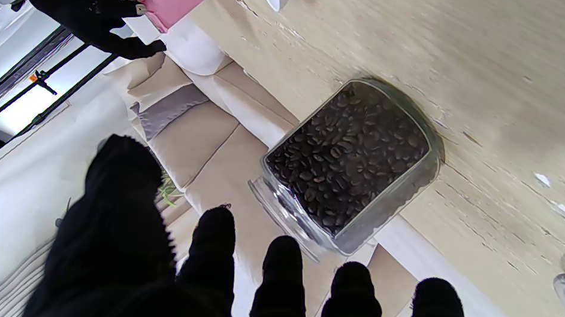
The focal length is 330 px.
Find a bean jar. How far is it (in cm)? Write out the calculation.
Pixel: (353, 164)
Edge pixels: (282, 227), (416, 107)
Apparent span = sqrt((416 - 282)^2 + (227 - 107)^2) = 180 px
Actual span: about 14.5 cm
Depth = focal length * actual span / apparent span = 330 * 14.5 / 180 = 26.6 cm
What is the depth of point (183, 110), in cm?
89.9
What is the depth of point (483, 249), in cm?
36.5
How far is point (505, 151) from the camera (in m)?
0.205
